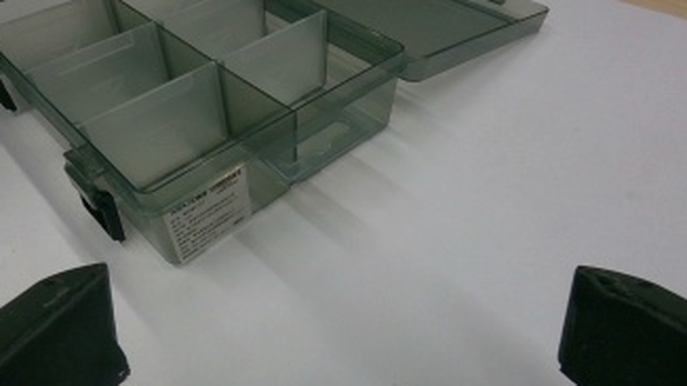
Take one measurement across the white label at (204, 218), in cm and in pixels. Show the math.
Actual size ≈ 3.3 cm
Edges: (173, 240), (246, 190)
Size in the image = √((246 - 173)² + (240 - 190)²) = 88 px
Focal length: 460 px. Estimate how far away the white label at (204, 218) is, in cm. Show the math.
Distance = focal length · actual size / size in the image = 460 · 3.3 / 88 = 17.2 cm
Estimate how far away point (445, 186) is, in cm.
20.0
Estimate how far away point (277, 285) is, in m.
0.172
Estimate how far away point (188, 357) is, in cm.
15.5
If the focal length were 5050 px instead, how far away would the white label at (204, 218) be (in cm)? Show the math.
Distance = focal length · actual size / size in the image = 5050 · 3.3 / 88 = 189.4 cm
